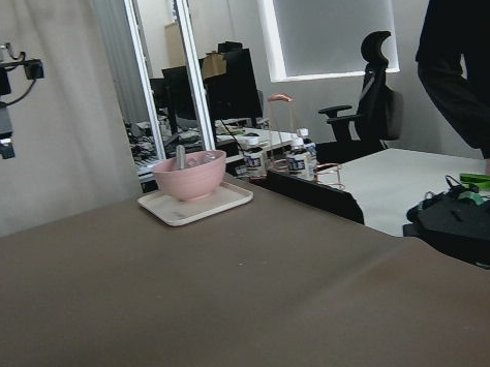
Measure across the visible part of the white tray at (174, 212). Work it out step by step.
Actual size ~ 26.8 cm
Edge pixels: (150, 211), (252, 196)
Apparent size = sqrt((252 - 150)**2 + (211 - 196)**2) = 103 px
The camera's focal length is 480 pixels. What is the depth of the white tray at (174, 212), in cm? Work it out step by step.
Depth = focal length * actual size / apparent size = 480 * 26.8 / 103 = 124.9 cm
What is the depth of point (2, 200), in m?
1.77
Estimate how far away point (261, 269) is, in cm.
78.3
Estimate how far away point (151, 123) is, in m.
2.03
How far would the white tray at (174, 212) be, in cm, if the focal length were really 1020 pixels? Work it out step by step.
Depth = focal length * actual size / apparent size = 1020 * 26.8 / 103 = 265.4 cm
